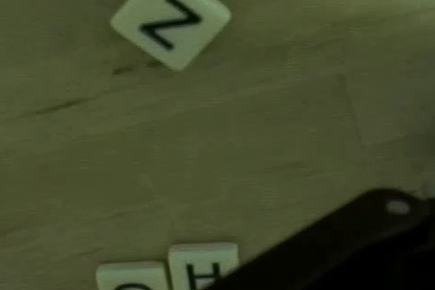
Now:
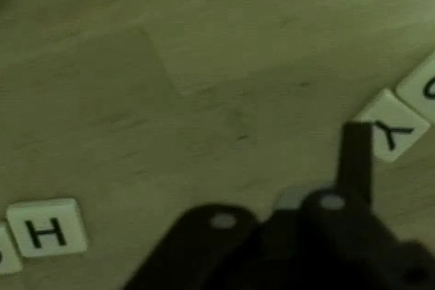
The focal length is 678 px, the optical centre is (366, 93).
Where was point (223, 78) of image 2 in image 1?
[411, 132]
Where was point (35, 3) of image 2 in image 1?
[240, 47]
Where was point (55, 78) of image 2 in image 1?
[243, 123]
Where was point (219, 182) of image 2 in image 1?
hidden
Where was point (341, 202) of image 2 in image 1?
on the gripper
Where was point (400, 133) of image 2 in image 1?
out of view
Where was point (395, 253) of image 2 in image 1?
on the gripper
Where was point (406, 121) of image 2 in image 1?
out of view
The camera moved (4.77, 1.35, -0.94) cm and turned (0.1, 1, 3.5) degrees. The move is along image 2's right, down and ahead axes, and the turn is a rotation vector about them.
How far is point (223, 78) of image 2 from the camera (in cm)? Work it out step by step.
Same point in image 1: (411, 132)
Lens distortion: small
Corrected for the turn = (411, 132) rotated by (-0.1, -1, -3.5) degrees = (401, 131)
Shift in x = 401 - 223 = 178 px
Pixels from centre = 401 - 366 = 35 px
Depth = (focal length * move right - pixels from centre * move ahead) / shift = (678 * 4.77 - 35 * (-0.94)) / 178 = (3234.06 - (-32.9)) / 178 = 3266.96 / 178 = 18.4 cm
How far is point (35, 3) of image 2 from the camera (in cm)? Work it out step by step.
Same point in image 1: (240, 47)
Lens distortion: small
Corrected for the turn = (240, 47) rotated by (-0.1, -1, -3.5) degrees = (225, 56)
Shift in x = 225 - 35 = 190 px
Pixels from centre = 225 - 366 = -141 px
Depth = (focal length * move right - pixels from centre * move ahead) / shift = (678 * 4.77 - (-141) * (-0.94)) / 190 = (3234.06 - 132.54) / 190 = 3101.52 / 190 = 16.3 cm
